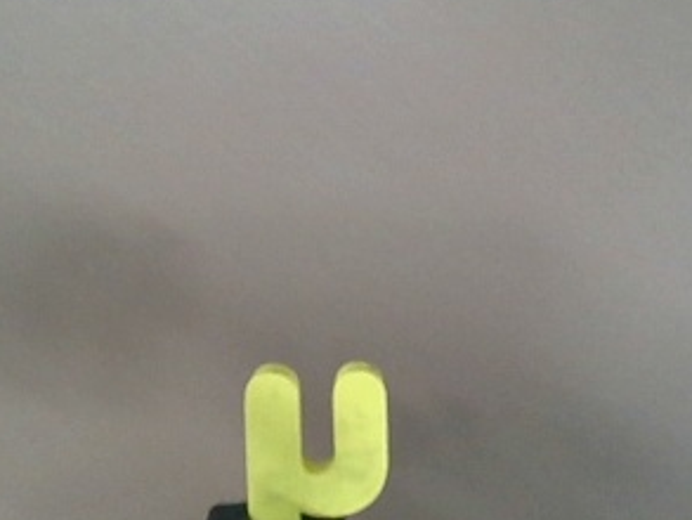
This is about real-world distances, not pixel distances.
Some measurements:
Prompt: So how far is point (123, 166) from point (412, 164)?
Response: 6.8 cm.

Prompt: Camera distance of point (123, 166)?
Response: 21.5 cm.

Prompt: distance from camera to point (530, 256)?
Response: 22.0 cm.

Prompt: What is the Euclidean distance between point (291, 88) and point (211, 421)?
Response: 8.4 cm.

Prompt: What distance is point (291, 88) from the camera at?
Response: 21.2 cm.

